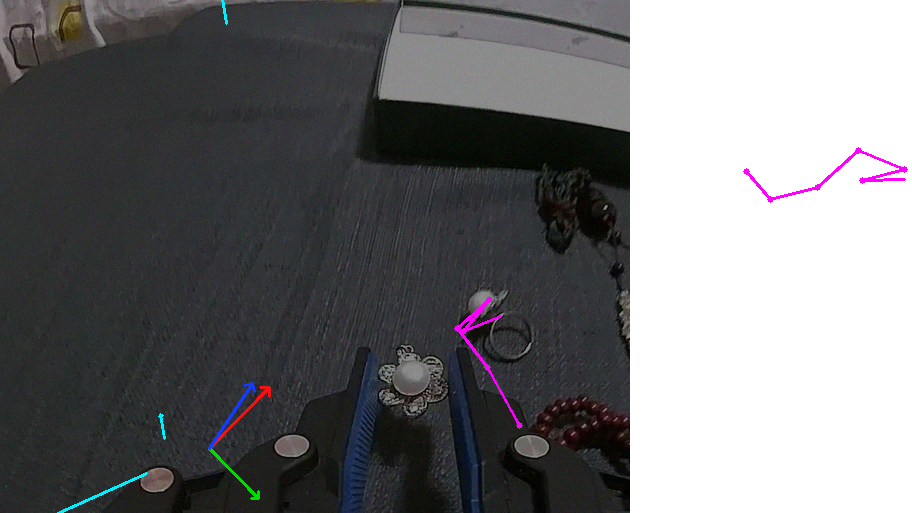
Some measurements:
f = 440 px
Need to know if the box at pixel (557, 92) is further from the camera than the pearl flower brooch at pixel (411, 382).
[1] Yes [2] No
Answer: 1
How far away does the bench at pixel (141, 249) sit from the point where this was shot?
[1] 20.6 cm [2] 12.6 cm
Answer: 1
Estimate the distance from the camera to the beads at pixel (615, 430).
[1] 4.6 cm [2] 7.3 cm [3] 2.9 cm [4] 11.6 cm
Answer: 4
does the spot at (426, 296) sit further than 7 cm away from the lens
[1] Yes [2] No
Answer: 1
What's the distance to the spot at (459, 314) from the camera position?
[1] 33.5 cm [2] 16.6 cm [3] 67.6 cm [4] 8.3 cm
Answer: 2
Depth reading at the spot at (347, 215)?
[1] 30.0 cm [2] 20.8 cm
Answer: 2
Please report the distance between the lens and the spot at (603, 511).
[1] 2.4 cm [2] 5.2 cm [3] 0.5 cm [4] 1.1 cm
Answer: 2
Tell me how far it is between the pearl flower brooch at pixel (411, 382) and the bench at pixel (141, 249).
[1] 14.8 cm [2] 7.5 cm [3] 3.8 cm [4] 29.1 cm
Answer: 1
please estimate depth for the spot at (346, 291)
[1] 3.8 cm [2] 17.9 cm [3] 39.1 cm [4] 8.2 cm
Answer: 2
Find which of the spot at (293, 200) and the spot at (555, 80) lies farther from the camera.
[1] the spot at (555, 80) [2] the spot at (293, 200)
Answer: 1
